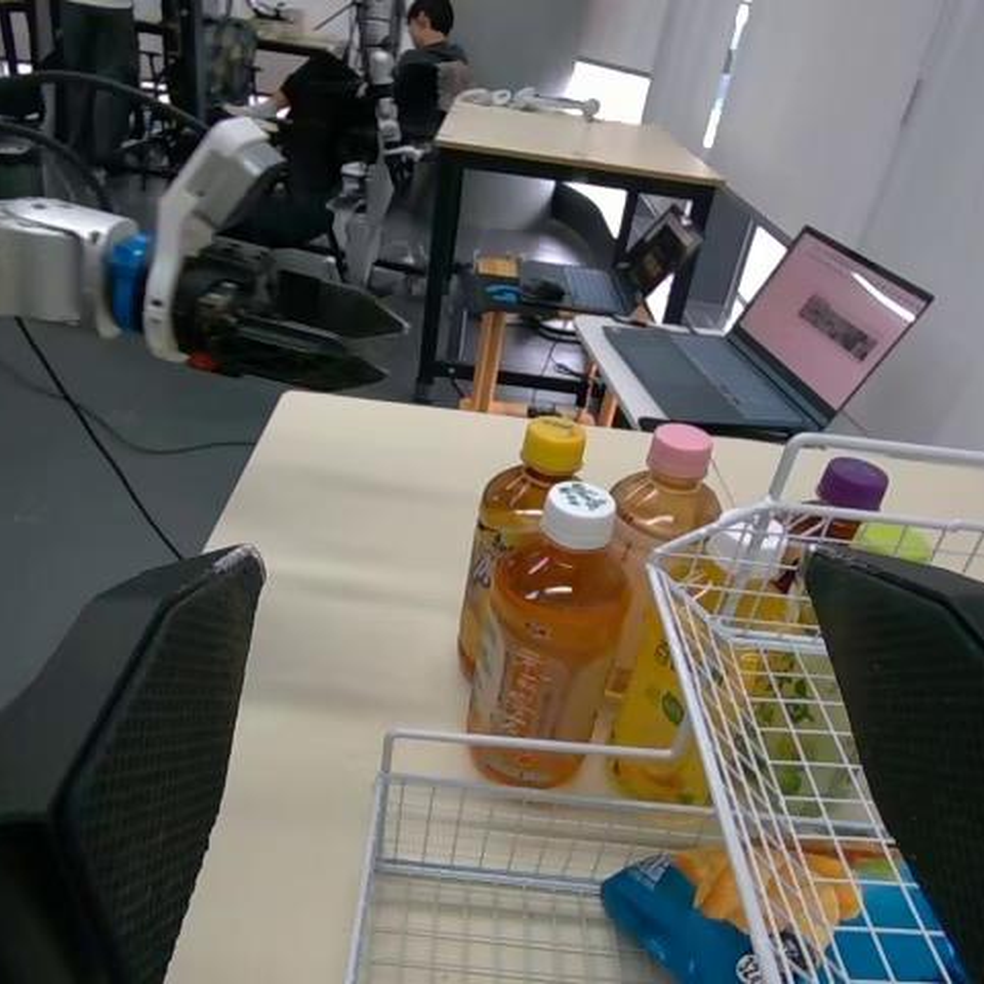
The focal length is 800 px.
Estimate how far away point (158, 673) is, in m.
0.07
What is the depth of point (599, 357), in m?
1.15
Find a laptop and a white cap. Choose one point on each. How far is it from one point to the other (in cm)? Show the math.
Laptop: pixel (831, 312), depth ≈ 108.3 cm
White cap: pixel (581, 507), depth ≈ 35.2 cm
Offset across the image ≈ 51.6 cm
Depth offset = 108.3 − 35.2 = 73.1 cm
Distance = √(offset across the image² + depth offset²) = √(51.6² + 73.1²) = 89.5 cm
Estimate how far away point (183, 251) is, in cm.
38.5
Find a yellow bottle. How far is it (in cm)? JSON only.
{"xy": [667, 501], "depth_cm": 41.6}
